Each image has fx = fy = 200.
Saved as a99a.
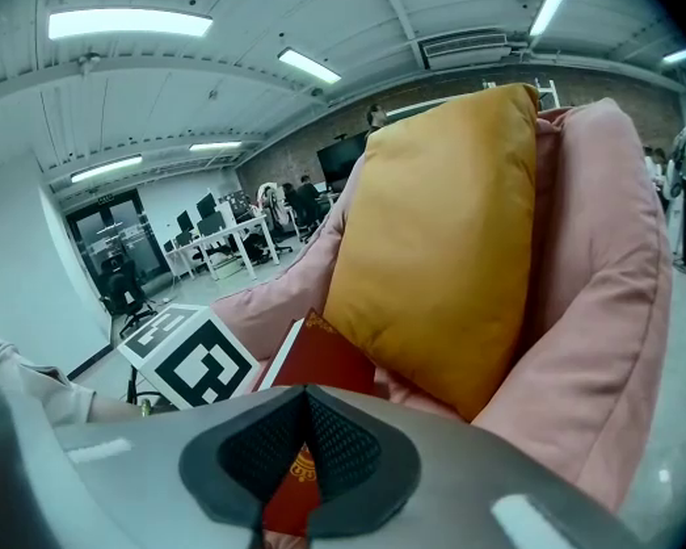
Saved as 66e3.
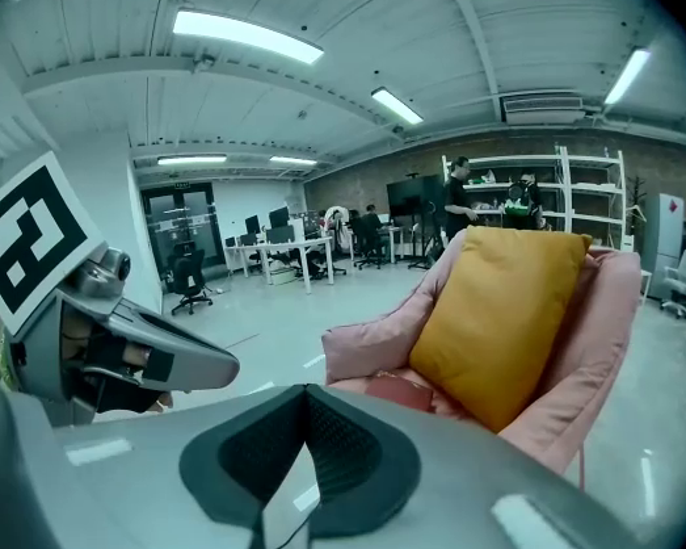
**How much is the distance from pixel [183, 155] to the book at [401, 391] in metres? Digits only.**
4.15

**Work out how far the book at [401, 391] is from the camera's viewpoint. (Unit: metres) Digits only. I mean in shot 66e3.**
0.49

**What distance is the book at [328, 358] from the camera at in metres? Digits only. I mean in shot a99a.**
0.26

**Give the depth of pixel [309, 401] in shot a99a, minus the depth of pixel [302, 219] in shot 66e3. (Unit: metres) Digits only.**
-2.52

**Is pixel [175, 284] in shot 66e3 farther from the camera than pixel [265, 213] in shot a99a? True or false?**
False

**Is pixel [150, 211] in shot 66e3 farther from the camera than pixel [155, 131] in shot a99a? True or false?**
True

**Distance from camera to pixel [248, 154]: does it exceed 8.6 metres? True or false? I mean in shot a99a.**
False

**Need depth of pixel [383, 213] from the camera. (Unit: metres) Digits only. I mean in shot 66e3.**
4.62

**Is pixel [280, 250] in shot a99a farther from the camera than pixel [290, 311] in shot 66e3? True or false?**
True

